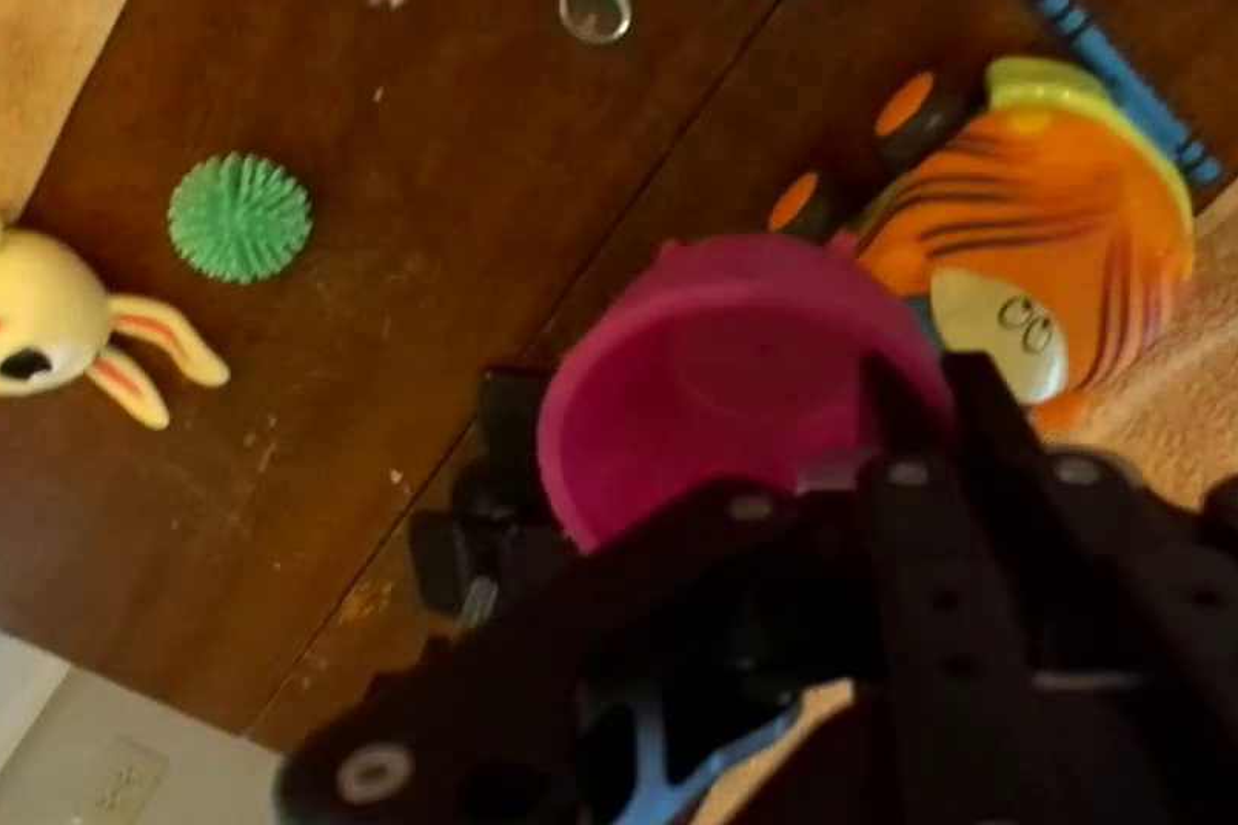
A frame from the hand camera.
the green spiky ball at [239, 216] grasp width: 3.9 centimeters
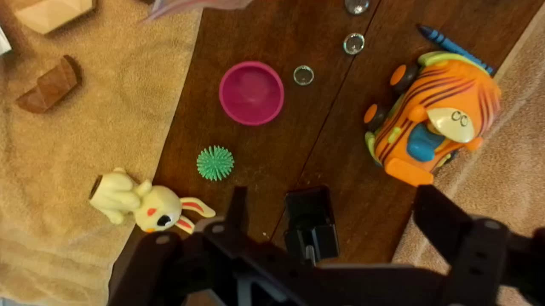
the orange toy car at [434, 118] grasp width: 7.9 centimeters
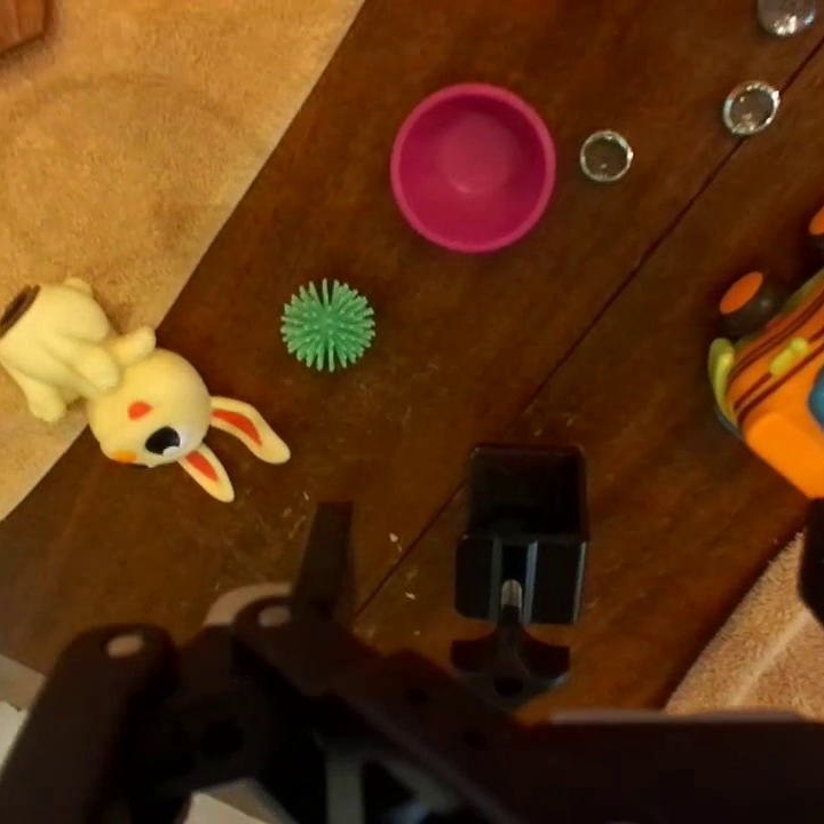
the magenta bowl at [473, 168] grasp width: 6.0 centimeters
